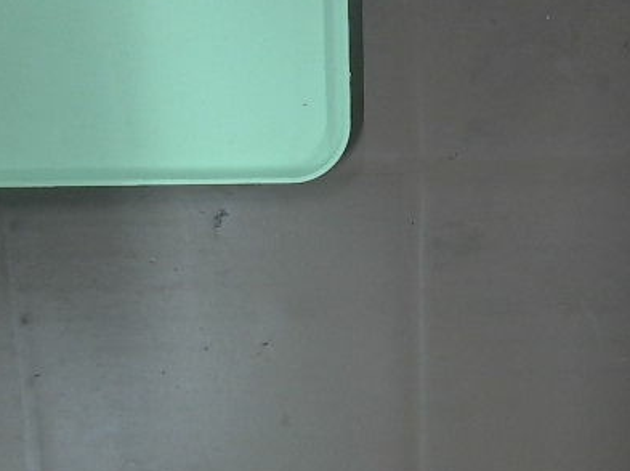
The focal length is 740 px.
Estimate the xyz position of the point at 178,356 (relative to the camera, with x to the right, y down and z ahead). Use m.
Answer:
(-0.084, 0.076, 0.468)

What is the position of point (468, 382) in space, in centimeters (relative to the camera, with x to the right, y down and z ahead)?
(9.6, 9.2, 45.2)

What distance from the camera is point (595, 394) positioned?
445 millimetres

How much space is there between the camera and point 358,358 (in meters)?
0.457

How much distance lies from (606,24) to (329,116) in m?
0.168

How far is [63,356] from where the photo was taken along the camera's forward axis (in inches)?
18.72

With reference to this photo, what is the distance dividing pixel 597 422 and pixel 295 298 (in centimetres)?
20.5

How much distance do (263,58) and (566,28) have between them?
175 millimetres

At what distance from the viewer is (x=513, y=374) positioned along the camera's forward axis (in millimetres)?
449

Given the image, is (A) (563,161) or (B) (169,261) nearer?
(A) (563,161)

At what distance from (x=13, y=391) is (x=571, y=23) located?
0.407 meters

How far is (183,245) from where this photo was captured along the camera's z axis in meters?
0.459

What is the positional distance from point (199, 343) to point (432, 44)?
0.228 meters

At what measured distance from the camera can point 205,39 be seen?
0.442 m

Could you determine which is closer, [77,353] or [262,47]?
[262,47]

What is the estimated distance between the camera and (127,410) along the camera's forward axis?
476 millimetres

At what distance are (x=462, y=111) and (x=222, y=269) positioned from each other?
173 mm

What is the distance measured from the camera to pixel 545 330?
1.455 feet

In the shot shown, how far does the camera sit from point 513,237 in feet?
1.439

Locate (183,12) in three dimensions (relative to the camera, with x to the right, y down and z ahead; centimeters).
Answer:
(-7.4, -12.7, 44.2)
